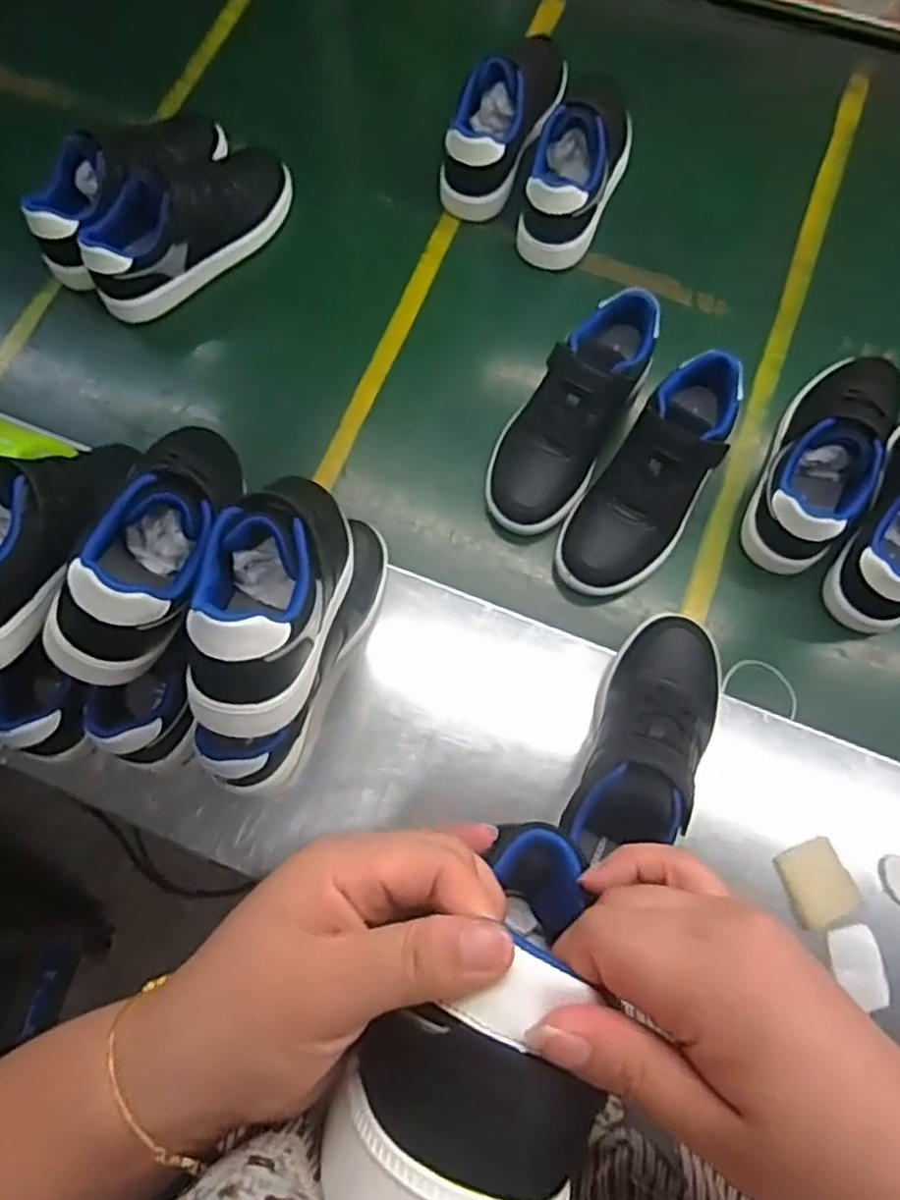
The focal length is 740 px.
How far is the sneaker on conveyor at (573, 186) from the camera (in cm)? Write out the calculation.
Edge pixels: (614, 86), (529, 265)
True size ≈ 19.5 cm
Apparent size = sqrt((614 - 529)^2 + (265 - 86)^2) = 198 px
Distance = focal length * true size / apparent size = 740 * 19.5 / 198 = 72.9 cm
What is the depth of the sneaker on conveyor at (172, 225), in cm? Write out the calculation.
Edge pixels: (93, 288), (280, 159)
True size ≈ 21.8 cm
Apparent size = sqrt((280 - 93)^2 + (288 - 159)^2) = 227 px
Distance = focal length * true size / apparent size = 740 * 21.8 / 227 = 71.1 cm
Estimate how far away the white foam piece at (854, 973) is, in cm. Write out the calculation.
Edge pixels: (847, 925), (871, 1013)
True size ≈ 6.4 cm
Apparent size = sqrt((871 - 847)^2 + (1013 - 925)^2) = 91 px
Distance = focal length * true size / apparent size = 740 * 6.4 / 91 = 52.0 cm
